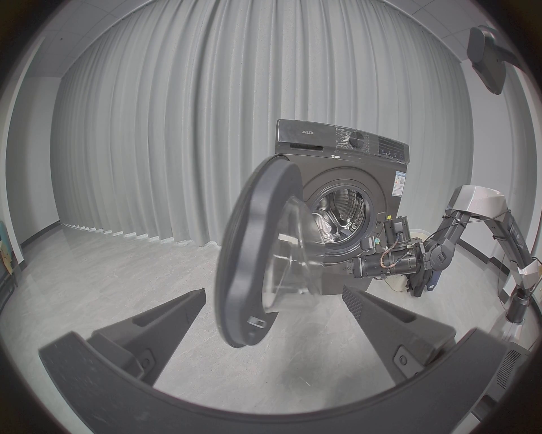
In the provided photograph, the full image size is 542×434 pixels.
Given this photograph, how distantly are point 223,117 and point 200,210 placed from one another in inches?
28.53

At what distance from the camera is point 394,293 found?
69.9 cm

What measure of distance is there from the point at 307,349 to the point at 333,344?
0.386ft

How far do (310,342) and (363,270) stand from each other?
47.6 centimetres

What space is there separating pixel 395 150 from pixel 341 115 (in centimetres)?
62.4

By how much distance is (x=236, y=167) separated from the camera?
1002mm

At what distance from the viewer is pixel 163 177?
3.331 feet

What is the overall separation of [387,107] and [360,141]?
0.96m

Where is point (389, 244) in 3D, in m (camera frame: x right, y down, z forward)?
(0.245, 0.057, 0.248)

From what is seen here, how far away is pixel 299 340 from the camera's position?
20.02 inches

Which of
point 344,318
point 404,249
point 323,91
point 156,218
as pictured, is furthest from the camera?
point 156,218

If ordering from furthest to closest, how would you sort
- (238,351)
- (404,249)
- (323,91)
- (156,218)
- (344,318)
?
(156,218), (323,91), (344,318), (238,351), (404,249)

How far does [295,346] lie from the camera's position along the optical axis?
48.3 centimetres

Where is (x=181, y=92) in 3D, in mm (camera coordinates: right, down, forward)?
(-666, -931, 786)

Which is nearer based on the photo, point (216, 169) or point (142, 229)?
point (216, 169)

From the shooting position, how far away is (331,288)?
2.321ft

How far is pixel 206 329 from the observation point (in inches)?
20.87

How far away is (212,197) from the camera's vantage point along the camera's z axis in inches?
41.46

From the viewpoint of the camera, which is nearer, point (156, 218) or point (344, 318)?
point (344, 318)

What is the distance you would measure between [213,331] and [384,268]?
0.70m

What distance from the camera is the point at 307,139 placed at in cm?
46.4

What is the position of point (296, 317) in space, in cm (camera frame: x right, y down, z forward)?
(12.6, 49.0, 62.4)

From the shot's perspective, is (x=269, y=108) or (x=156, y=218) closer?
(x=269, y=108)
